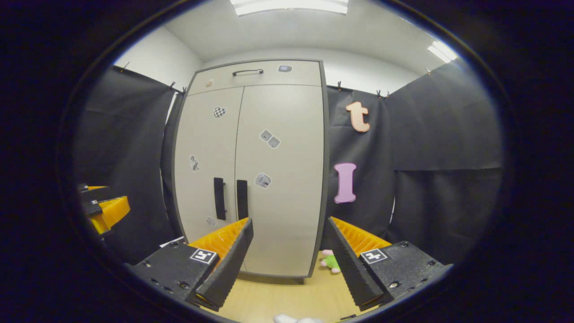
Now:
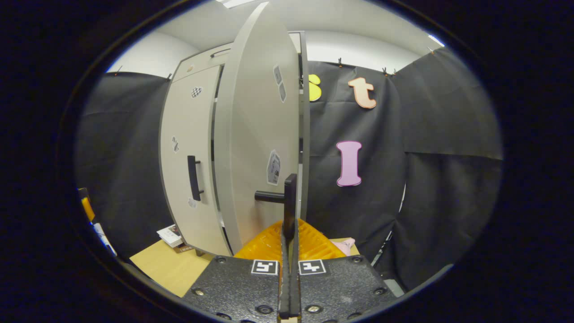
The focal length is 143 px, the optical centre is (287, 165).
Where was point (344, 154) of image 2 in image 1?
[341, 175]
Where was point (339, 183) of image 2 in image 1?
[336, 200]
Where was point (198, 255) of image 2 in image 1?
hidden
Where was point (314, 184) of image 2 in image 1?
hidden
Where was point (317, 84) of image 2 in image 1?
hidden
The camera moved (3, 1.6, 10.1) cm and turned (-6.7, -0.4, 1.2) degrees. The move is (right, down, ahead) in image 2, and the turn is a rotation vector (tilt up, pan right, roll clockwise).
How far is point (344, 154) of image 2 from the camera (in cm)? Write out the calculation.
Match in image 1: (341, 175)
Lens distortion: small
Corrected for the turn = (341, 175) rotated by (6.7, 0.4, -1.2) degrees = (342, 157)
Parallax in y = 157 - 154 = 3 px, too small to triangulate
Depth: about 46.9 cm
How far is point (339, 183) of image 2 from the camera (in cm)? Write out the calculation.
Match in image 1: (336, 200)
Lens distortion: too large to triangulate
Depth: about 48.4 cm
